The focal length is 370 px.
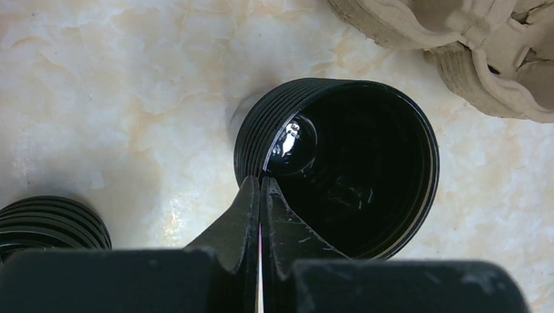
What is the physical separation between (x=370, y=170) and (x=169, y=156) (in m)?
0.154

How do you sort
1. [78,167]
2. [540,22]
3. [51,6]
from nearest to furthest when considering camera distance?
[51,6], [78,167], [540,22]

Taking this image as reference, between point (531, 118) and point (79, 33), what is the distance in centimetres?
32.4

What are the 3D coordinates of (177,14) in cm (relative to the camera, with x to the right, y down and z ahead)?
(-7.3, -10.4, 26.1)

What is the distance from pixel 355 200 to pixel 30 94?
232mm

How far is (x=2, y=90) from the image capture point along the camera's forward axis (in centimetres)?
24.1

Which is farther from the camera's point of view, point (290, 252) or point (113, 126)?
point (113, 126)

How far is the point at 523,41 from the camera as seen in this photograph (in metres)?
0.294

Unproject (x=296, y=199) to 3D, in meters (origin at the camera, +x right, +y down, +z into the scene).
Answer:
(0.012, 0.028, 0.241)

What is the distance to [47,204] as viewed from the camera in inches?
9.50

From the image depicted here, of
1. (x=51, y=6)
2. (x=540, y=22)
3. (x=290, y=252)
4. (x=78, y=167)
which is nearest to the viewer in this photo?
(x=290, y=252)

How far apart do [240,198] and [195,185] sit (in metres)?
0.186

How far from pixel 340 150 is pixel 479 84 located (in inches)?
4.33

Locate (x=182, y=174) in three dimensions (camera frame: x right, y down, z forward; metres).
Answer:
(-0.075, 0.014, 0.290)

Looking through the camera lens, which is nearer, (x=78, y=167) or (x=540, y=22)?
(x=78, y=167)

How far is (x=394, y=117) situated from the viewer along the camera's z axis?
190mm

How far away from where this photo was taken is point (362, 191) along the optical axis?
0.714 feet

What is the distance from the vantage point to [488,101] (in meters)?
0.266

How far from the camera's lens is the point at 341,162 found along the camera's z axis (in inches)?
9.37

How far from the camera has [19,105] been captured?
24.6 cm

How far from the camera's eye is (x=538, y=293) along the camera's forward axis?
0.435 metres

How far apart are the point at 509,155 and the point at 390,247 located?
0.269m

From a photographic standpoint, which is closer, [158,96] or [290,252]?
[290,252]
